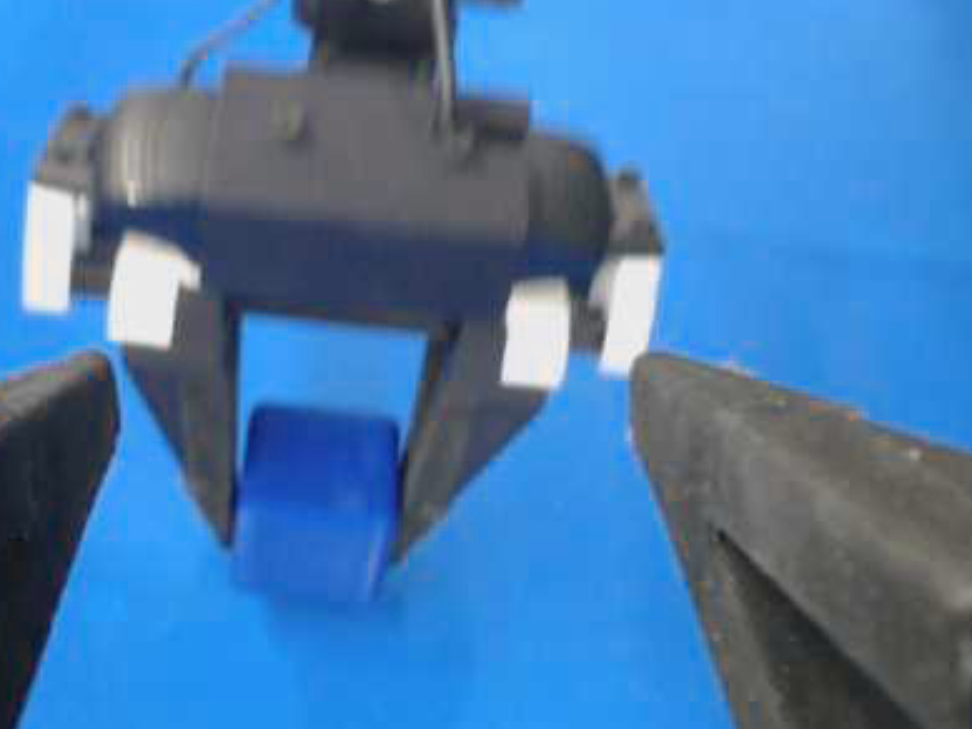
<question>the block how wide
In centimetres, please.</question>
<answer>3.8 centimetres.</answer>
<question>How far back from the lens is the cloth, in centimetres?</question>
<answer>63.3 centimetres.</answer>
